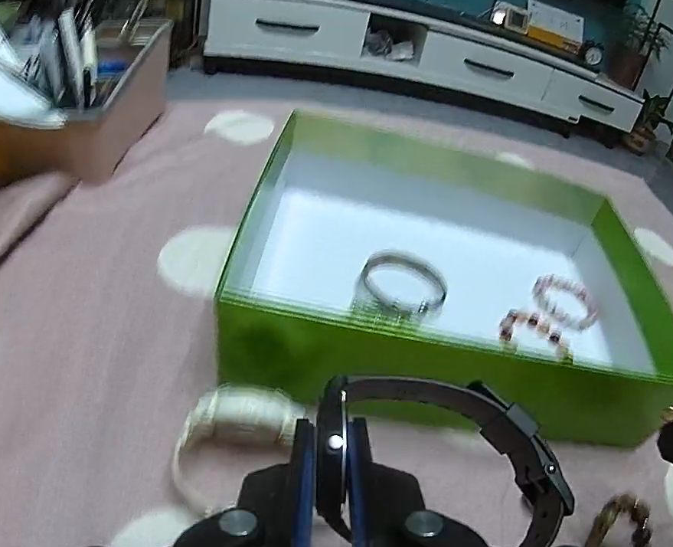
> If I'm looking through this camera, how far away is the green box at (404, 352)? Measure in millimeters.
That's 205 millimeters.
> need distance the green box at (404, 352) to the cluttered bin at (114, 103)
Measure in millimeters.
Approximately 307 millimeters.
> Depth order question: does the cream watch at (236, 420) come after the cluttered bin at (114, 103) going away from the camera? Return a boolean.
false
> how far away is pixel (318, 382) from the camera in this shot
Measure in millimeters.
About 227 millimeters from the camera.
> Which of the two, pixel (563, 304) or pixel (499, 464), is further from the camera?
I'd go with pixel (563, 304).
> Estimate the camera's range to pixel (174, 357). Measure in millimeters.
Close to 252 millimeters.
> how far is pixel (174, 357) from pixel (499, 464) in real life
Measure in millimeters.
~194 millimeters
